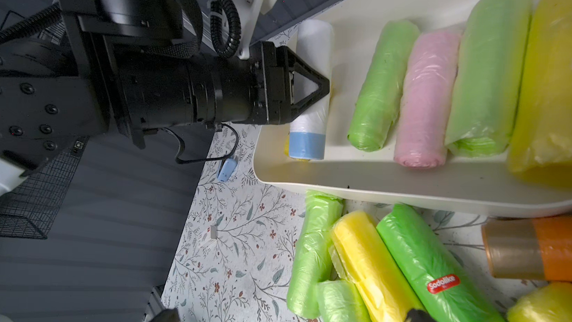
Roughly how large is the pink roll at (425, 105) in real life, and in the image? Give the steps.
True size ≈ 13.9 cm
Edges: (418, 167), (435, 30)
Size in the image = √((435 − 418)² + (167 − 30)²) = 138 px
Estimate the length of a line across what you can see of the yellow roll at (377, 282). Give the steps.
True size ≈ 4.4 cm
Edges: (360, 293), (400, 270)
Size in the image = √((400 − 360)² + (293 − 270)²) = 46 px
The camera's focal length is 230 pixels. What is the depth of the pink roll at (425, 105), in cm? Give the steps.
Distance from the camera = focal length × true size ÷ size in the image = 230 × 13.9 ÷ 138 = 23.2 cm
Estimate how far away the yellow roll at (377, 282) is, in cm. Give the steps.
Distance from the camera = focal length × true size ÷ size in the image = 230 × 4.4 ÷ 46 = 22.0 cm
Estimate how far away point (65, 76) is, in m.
0.143
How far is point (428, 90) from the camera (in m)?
0.241
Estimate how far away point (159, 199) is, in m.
0.668
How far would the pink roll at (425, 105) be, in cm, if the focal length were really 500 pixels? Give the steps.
Distance from the camera = focal length × true size ÷ size in the image = 500 × 13.9 ÷ 138 = 50.4 cm
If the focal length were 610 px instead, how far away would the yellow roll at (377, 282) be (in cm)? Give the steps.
Distance from the camera = focal length × true size ÷ size in the image = 610 × 4.4 ÷ 46 = 58.3 cm
